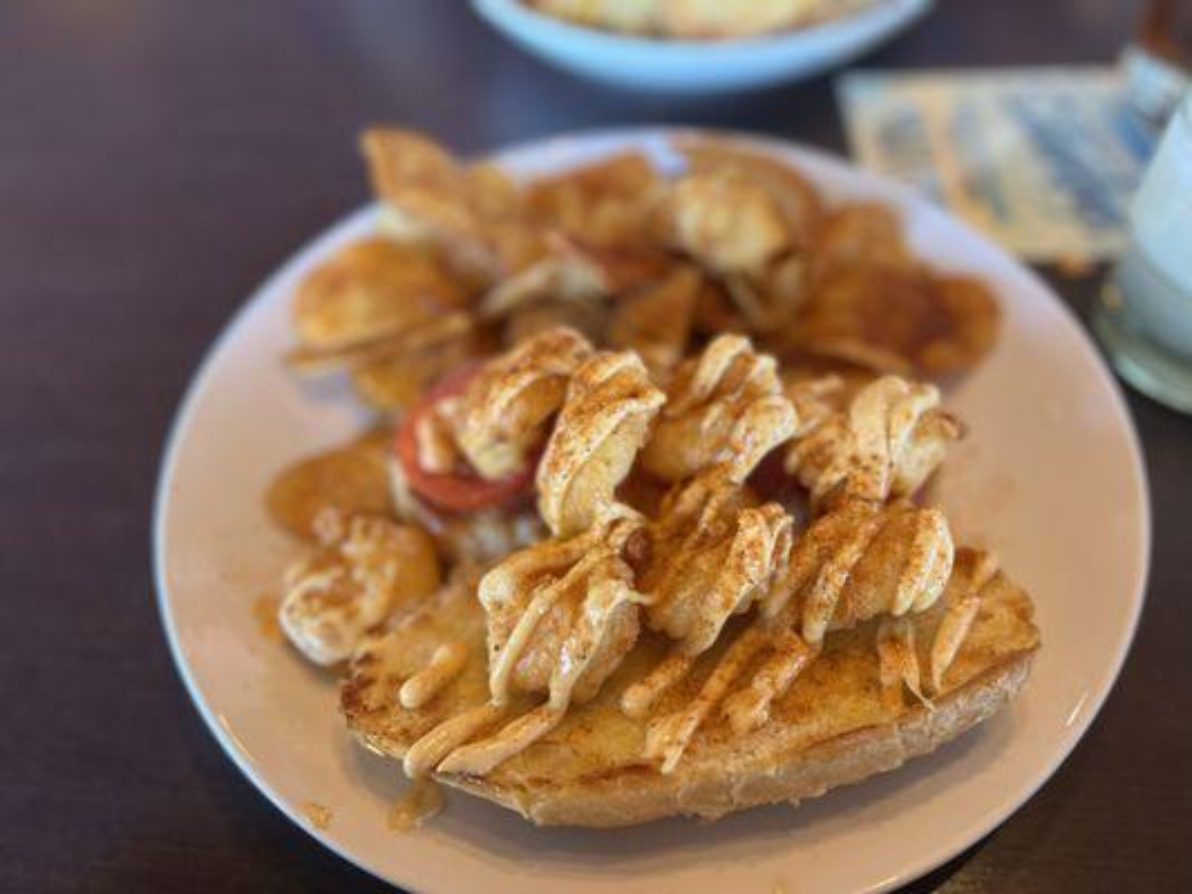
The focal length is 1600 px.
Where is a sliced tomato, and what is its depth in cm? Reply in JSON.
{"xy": [461, 479], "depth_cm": 42.2}
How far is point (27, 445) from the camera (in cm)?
49.4
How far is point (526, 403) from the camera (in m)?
0.396
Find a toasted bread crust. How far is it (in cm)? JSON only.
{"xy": [719, 763], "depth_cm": 35.7}
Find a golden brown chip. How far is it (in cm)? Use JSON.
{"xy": [897, 320], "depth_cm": 47.6}
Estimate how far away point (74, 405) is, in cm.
50.6
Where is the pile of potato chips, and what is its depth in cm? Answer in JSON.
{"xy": [622, 271], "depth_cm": 47.5}
